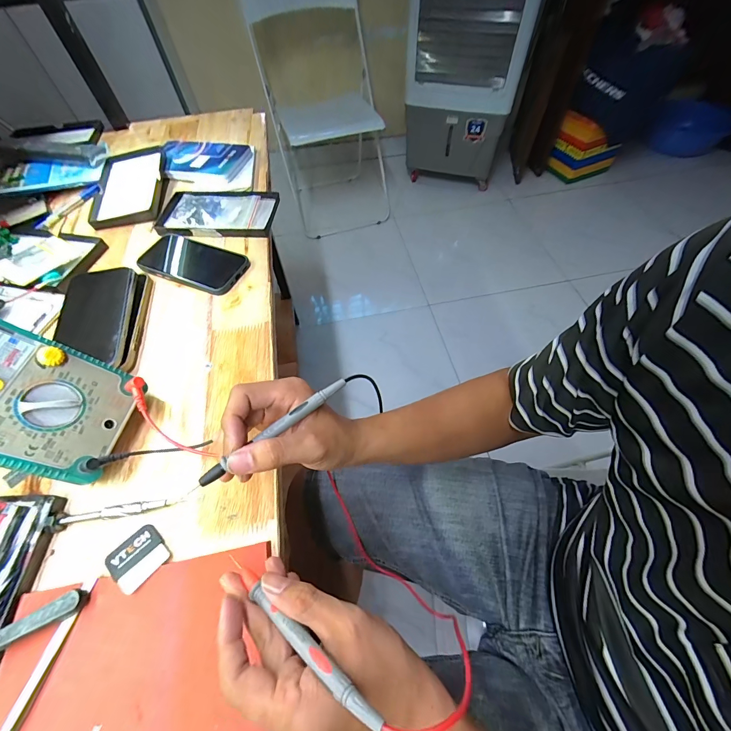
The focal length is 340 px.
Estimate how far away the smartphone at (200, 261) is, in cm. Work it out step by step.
Edge pixels: (148, 249), (240, 278)
True size parallel to the image plane ≈ 13.6 cm
Size in pixels = sqrt((240 - 148)^2 + (278 - 249)^2) = 96 px
Distance from the camera = focal length * true size / size in pixels = 340 * 13.6 / 96 = 48.2 cm
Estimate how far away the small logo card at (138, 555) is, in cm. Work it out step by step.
Edge pixels: (112, 580), (163, 538)
True size parallel to the image plane ≈ 5.5 cm
Size in pixels = sqrt((163 - 112)^2 + (580 - 538)^2) = 66 px
Distance from the camera = focal length * true size / size in pixels = 340 * 5.5 / 66 = 28.3 cm
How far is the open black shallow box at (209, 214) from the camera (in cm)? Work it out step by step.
Edge pixels: (161, 214), (275, 214)
True size parallel to the image plane ≈ 18.1 cm
Size in pixels = 275 - 161 = 114 px
Distance from the camera = focal length * true size / size in pixels = 340 * 18.1 / 114 = 54.0 cm
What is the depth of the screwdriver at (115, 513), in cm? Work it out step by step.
Edge pixels: (45, 524), (184, 500)
True size parallel to the image plane ≈ 12.6 cm
Size in pixels = sqrt((184 - 45)^2 + (524 - 500)^2) = 141 px
Distance from the camera = focal length * true size / size in pixels = 340 * 12.6 / 141 = 30.4 cm
